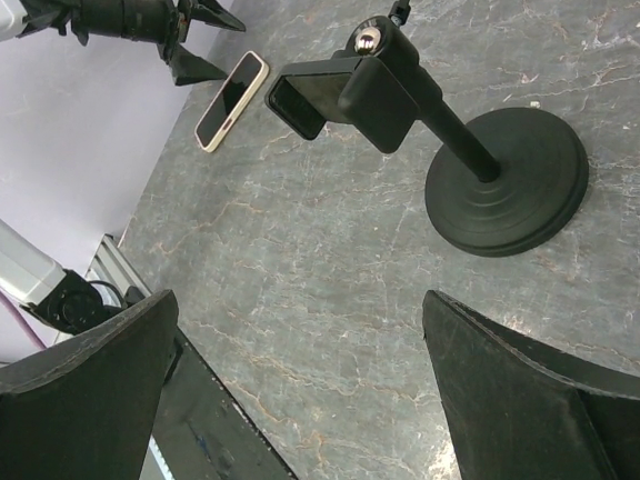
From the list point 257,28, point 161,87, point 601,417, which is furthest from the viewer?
point 161,87

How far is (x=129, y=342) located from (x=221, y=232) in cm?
45.3

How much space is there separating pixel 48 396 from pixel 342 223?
0.353 metres

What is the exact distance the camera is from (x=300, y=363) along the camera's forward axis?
39.9 centimetres

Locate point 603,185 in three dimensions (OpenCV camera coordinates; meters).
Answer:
(0.179, -0.035, 0.278)

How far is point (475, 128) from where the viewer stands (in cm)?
33.5

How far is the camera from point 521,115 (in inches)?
12.37

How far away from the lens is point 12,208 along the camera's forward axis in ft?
2.334

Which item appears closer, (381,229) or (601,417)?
(601,417)

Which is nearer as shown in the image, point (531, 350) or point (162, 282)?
point (531, 350)

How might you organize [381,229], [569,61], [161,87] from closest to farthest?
1. [569,61]
2. [381,229]
3. [161,87]

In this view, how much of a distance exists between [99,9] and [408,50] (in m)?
0.502

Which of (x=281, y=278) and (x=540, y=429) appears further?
(x=281, y=278)

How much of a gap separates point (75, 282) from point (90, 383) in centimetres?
48.6

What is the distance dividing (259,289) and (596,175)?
1.052 feet

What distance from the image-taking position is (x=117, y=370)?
0.330 feet

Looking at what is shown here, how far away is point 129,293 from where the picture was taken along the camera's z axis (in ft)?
2.148

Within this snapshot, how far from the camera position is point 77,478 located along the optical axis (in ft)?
0.271

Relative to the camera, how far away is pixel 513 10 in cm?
36.3

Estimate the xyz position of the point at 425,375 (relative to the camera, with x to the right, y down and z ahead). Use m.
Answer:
(0.076, 0.098, 0.318)

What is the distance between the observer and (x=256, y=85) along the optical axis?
0.594 meters

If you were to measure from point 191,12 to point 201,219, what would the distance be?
0.269m

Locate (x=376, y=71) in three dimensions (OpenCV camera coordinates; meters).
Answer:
(0.022, -0.065, 0.168)
